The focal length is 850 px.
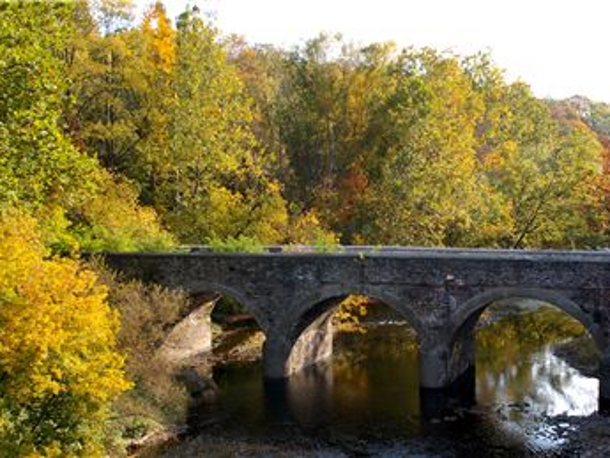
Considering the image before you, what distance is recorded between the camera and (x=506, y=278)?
26939 millimetres

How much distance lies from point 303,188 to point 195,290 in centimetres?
1627

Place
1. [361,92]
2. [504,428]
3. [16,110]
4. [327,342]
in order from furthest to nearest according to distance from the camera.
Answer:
[361,92], [327,342], [504,428], [16,110]

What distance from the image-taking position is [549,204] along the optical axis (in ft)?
131

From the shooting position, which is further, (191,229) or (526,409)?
(191,229)

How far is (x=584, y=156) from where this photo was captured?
41.8 meters

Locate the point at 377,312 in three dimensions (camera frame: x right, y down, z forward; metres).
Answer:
(3.71, 4.24, 43.30)

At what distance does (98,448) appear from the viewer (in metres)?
18.3

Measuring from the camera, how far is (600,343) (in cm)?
2611

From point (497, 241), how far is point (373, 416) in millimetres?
16189

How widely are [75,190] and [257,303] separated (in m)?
9.15

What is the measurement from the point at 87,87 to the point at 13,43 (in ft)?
52.0

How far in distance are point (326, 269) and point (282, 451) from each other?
7674 mm

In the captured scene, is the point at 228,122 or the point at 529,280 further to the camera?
the point at 228,122

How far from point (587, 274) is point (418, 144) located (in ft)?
47.1

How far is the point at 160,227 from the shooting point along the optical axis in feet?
117

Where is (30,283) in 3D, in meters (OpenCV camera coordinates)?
(-5.25, 1.05, 16.62)

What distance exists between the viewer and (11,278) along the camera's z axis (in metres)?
16.4

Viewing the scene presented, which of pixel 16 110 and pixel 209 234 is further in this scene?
pixel 209 234

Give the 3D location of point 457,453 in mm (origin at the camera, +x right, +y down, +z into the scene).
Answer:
(4155, 6131, 23036)

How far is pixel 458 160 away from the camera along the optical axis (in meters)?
38.9

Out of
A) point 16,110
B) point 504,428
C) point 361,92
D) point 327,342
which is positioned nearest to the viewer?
point 16,110

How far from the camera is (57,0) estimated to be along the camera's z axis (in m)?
22.2
